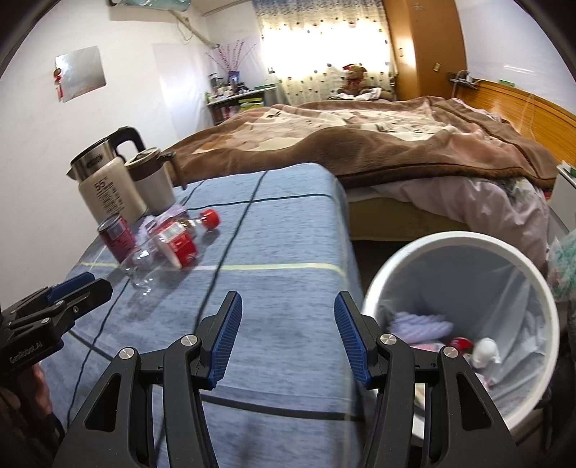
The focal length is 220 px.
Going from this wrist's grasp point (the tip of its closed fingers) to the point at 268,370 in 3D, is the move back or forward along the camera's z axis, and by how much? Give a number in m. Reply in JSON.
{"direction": "forward", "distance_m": 0.033}

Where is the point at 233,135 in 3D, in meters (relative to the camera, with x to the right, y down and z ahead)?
(-0.271, -0.550, 1.022)

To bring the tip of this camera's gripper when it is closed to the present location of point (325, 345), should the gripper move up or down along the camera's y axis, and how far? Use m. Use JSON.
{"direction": "down", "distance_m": 0.051}

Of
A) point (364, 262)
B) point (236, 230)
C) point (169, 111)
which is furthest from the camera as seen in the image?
point (169, 111)

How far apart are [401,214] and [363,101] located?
137.7 cm

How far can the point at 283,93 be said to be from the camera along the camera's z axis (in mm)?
2211

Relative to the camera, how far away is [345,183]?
556 mm

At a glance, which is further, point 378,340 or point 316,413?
point 316,413

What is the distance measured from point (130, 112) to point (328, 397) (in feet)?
6.192

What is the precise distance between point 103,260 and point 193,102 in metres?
2.215

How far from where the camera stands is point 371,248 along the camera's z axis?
2.195ft

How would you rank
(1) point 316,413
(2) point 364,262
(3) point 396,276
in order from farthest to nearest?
(2) point 364,262, (3) point 396,276, (1) point 316,413

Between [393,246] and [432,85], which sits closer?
[393,246]

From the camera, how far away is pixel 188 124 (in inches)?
71.91

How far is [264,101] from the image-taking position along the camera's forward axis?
6.662 feet

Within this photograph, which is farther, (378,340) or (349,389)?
(349,389)

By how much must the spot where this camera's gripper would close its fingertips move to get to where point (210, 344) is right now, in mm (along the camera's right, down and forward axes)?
(-30, 2, -55)

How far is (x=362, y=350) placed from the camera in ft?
0.240

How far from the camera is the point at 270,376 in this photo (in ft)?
0.518

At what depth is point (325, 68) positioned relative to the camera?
1.949 m

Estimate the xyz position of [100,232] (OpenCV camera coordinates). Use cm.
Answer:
(-28.3, -1.5, 25.0)

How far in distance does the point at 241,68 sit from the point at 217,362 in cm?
302.3

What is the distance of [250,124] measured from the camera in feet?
4.126

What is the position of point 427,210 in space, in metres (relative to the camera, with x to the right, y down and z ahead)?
(0.388, -0.089, 0.518)

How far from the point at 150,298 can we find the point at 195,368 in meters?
0.230

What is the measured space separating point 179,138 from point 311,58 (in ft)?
5.702

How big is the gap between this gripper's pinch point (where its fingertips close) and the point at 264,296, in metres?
0.097
